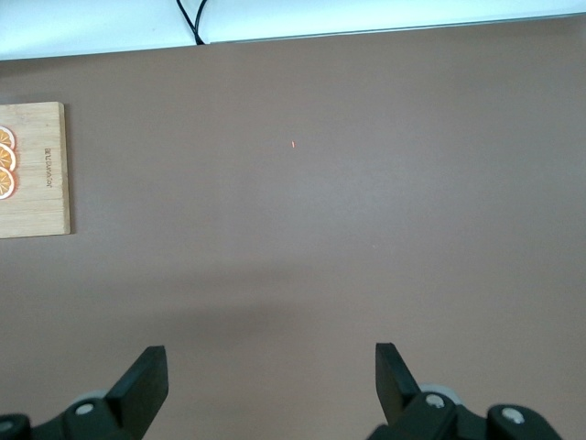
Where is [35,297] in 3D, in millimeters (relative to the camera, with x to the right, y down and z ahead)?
(-474, 138, 640)

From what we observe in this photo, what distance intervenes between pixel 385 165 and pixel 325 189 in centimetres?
11.5

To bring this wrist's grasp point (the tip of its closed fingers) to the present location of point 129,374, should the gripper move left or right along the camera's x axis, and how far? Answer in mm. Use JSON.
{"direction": "left", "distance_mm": 48}

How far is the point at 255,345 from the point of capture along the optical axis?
628 millimetres

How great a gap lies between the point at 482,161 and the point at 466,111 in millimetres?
94

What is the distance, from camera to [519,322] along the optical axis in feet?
2.02

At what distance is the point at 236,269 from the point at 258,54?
38.8cm

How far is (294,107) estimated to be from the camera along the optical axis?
0.64m

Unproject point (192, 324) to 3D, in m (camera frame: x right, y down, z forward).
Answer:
(-0.183, 0.183, 0.632)

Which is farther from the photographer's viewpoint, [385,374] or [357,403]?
[357,403]

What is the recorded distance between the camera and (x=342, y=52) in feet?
2.08

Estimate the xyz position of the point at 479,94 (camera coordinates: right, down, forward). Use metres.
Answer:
(0.328, -0.225, 0.626)

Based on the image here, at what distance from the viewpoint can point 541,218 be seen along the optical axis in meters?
0.62

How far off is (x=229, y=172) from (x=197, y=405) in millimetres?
420

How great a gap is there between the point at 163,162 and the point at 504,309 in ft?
2.17

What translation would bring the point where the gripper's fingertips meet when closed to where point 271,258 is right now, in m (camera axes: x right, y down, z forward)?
(-0.031, 0.005, 0.467)

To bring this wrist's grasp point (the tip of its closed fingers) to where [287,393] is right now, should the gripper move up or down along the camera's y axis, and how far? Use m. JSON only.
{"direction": "down", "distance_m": 0.245}

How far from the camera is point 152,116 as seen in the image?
641 mm

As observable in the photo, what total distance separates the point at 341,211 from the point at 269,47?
12.75 inches

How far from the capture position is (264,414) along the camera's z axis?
625 mm

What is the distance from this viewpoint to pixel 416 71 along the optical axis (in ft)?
2.07

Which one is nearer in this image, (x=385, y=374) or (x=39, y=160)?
(x=385, y=374)

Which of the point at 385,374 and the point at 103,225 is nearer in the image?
the point at 385,374

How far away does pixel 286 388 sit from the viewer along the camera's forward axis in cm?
62.5

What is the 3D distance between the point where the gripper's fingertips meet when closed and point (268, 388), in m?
0.52
